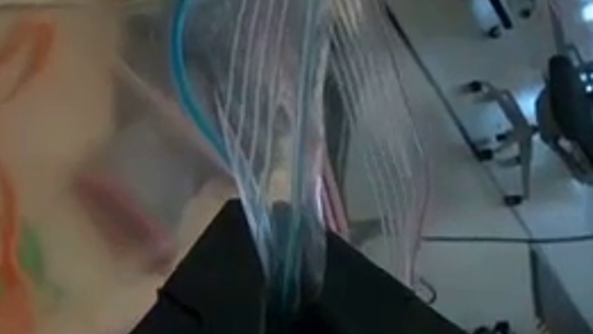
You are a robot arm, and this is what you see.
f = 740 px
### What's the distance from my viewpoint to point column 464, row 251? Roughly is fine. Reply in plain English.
From the viewpoint of this photo, point column 464, row 251 is 11 feet away.

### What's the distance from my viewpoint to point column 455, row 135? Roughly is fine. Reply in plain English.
From the viewpoint of this photo, point column 455, row 135 is 12 feet away.

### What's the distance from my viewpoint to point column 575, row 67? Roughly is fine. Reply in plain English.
From the viewpoint of this photo, point column 575, row 67 is 13 feet away.

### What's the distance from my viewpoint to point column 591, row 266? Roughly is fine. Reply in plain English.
From the viewpoint of this photo, point column 591, row 266 is 17 feet away.

